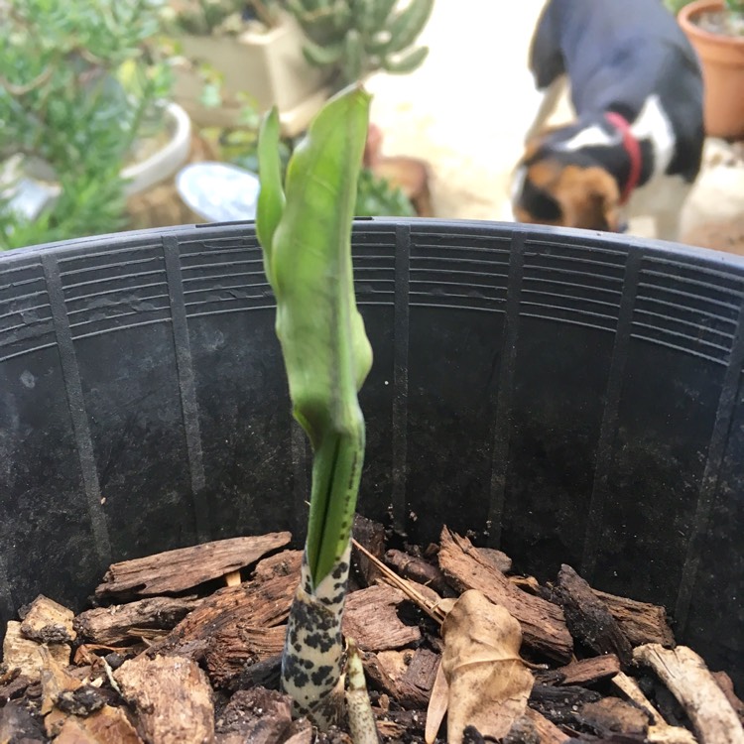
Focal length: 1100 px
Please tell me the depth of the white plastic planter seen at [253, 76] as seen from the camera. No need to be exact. roughly 8 feet
